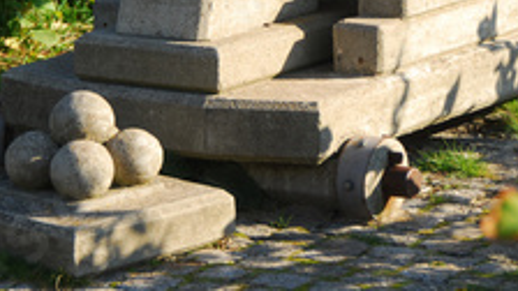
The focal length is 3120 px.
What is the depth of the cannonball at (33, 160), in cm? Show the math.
Opposite edges: (30, 131), (30, 190)
Actual size ~ 15.8 cm
Size in pixels = 190 - 131 = 59 px
Distance = focal length * actual size / size in pixels = 3120 * 15.8 / 59 = 835.5 cm
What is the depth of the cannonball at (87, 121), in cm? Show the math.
Opposite edges: (47, 120), (116, 120)
Actual size ~ 18.5 cm
Size in pixels = 116 - 47 = 69 px
Distance = focal length * actual size / size in pixels = 3120 * 18.5 / 69 = 836.5 cm
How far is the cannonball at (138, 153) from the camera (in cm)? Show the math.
Opposite edges: (107, 150), (164, 150)
Actual size ~ 15.0 cm
Size in pixels = 164 - 107 = 57 px
Distance = focal length * actual size / size in pixels = 3120 * 15.0 / 57 = 821.1 cm
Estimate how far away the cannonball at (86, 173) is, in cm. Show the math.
Opposite edges: (48, 171), (114, 171)
Actual size ~ 17.2 cm
Size in pixels = 114 - 48 = 66 px
Distance = focal length * actual size / size in pixels = 3120 * 17.2 / 66 = 813.1 cm
